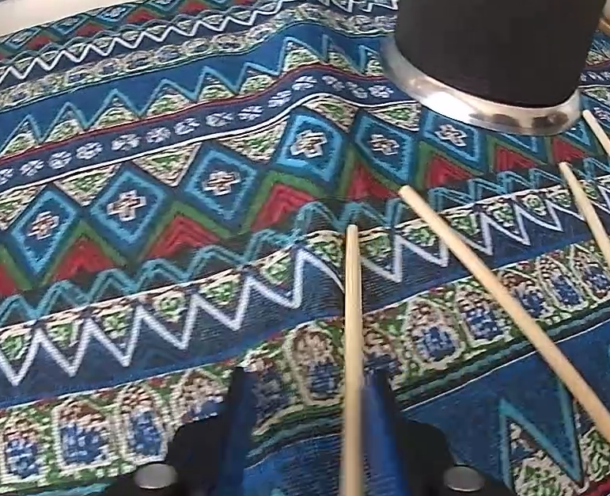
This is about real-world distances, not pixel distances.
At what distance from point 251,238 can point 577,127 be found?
18.2 centimetres

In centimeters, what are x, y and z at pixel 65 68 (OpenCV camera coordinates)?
(-14.3, -10.9, 25.4)

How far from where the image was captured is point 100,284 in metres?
0.151

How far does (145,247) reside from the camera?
0.162m

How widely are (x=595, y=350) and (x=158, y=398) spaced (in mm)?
137

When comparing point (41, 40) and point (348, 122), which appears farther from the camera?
point (41, 40)

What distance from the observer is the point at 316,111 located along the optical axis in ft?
0.659

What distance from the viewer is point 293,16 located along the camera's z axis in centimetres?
26.6

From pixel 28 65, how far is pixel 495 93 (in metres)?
0.270

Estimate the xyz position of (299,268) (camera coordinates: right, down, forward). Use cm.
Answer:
(-0.2, 0.6, 15.7)

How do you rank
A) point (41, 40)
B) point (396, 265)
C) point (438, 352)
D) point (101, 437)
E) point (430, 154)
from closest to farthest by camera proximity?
point (101, 437) → point (438, 352) → point (396, 265) → point (430, 154) → point (41, 40)

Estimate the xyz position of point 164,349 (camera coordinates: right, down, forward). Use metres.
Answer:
(-0.041, 0.029, 0.137)

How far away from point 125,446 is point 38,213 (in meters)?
0.105

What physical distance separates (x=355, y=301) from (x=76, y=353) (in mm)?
88

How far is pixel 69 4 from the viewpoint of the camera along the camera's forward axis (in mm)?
381

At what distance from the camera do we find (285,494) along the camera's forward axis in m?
0.110

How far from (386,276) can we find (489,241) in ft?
0.143

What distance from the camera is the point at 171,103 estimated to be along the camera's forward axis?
22.2 centimetres

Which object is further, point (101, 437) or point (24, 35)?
point (24, 35)

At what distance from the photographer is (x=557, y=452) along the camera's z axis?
0.382ft

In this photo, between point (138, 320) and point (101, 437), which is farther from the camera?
point (138, 320)

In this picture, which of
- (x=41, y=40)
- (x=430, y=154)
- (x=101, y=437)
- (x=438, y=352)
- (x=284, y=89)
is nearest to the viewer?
(x=101, y=437)

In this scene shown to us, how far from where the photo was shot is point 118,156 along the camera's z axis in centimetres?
19.5
